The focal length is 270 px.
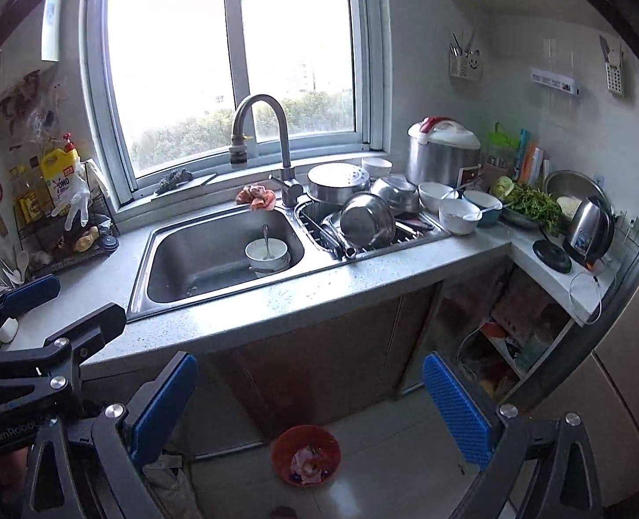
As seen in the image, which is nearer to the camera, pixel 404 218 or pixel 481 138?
pixel 404 218

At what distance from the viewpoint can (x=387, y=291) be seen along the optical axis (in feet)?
1.626

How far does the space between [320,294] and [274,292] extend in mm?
83

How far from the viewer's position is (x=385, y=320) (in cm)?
59.6

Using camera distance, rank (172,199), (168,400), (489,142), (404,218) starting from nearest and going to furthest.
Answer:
(168,400) → (404,218) → (172,199) → (489,142)

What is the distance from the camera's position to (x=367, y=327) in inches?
22.88

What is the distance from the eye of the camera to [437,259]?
532mm

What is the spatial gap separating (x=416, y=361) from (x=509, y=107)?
3.713 ft

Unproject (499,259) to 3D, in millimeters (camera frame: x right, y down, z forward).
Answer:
(498, -9, 621)

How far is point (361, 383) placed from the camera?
76.1 centimetres

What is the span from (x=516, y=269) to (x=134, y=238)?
1233mm

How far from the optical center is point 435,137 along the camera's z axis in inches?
26.62

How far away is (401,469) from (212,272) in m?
1.000

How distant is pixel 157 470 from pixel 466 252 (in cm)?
113.3

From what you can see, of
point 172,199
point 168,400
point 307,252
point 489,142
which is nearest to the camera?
point 168,400

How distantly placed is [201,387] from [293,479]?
0.529 m

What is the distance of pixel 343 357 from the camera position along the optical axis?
0.619m

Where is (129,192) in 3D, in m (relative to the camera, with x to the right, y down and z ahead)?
(-0.671, -0.252, 0.760)

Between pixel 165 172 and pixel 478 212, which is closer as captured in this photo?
pixel 478 212

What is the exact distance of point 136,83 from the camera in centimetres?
59.3

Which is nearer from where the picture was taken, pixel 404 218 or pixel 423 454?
pixel 404 218

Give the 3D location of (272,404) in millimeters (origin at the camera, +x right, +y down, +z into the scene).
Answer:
(-127, 396, 649)

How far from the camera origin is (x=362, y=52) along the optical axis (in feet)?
2.539
